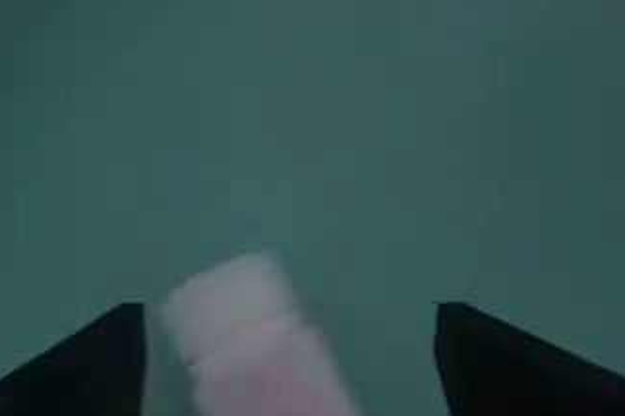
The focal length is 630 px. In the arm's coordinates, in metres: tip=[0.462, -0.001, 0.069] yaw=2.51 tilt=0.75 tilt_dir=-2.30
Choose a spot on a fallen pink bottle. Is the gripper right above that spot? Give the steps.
Fallen pink bottle: at (269, 403)
Where the gripper would land: (265, 373)
Gap right in the image ≈ 0.001 m
Gap up in the image ≈ -0.007 m
Image right, in the arm's axes = (cos(yaw), sin(yaw)) = (cos(2.51), sin(2.51)) = (-0.807, 0.590)
Image up, in the arm's axes = (-sin(yaw), cos(yaw)) = (-0.590, -0.807)
Move = gap right × image right + gap up × image up = 0.001 × (-0.807, 0.590) + (-0.007) × (-0.590, -0.807) = (0.003, 0.006) m
New position = tip + move = (0.462, -0.001) + (0.003, 0.006) = (0.465, 0.005) m
Length of the move = √(0.003² + 0.006²) = 0.007 m
Lined up (within 0.02 m)? 0.007 < 0.02, so yes
